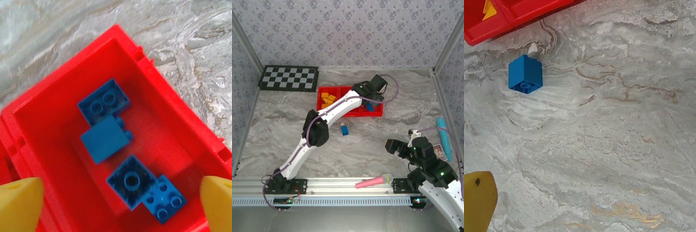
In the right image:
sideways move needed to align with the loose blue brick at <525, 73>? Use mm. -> 118 mm left
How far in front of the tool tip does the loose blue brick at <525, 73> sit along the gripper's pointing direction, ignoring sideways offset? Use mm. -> approx. 232 mm
